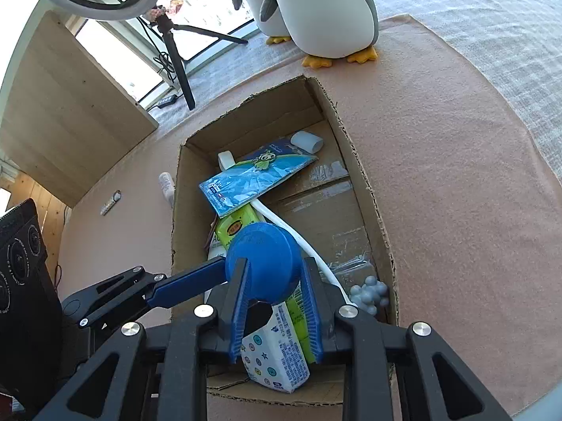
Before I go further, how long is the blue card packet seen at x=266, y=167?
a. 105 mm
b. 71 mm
a. 105 mm
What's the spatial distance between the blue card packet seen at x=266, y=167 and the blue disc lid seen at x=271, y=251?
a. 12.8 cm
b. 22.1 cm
a. 12.8 cm
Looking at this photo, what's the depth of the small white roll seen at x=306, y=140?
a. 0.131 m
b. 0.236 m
b. 0.236 m
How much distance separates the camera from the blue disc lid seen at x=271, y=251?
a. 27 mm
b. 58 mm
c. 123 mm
c. 123 mm
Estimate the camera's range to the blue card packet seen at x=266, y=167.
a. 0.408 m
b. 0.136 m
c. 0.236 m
c. 0.236 m
